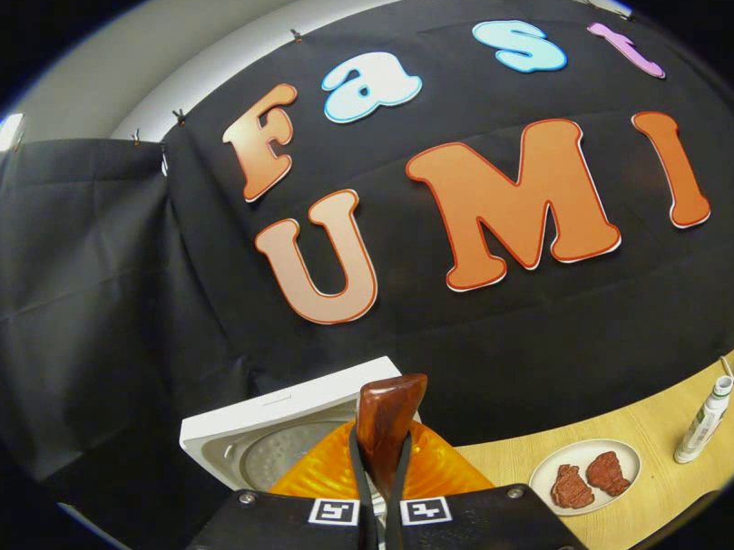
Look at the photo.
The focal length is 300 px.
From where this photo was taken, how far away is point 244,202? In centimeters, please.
approx. 73.5 cm
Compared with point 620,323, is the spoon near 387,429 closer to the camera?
yes
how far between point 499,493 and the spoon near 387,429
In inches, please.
approx. 2.1 in
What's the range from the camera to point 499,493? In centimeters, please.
approx. 5.5 cm
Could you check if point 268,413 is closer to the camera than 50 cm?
yes
